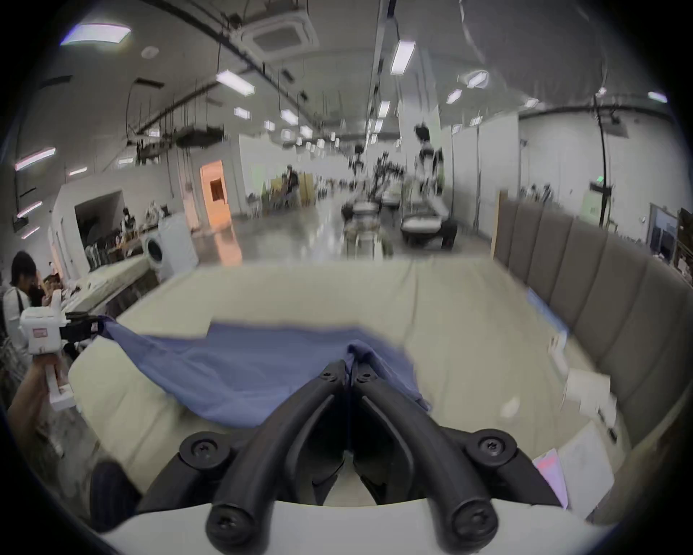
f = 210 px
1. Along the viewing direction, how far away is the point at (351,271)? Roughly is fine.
Approximately 907 millimeters.
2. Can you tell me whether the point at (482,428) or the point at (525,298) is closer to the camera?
the point at (482,428)
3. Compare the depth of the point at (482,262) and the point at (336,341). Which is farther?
The point at (482,262) lies farther out.
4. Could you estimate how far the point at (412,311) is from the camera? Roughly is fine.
The depth is 619 millimeters.
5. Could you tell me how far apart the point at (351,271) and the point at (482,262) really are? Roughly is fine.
My estimate is 677 millimeters.
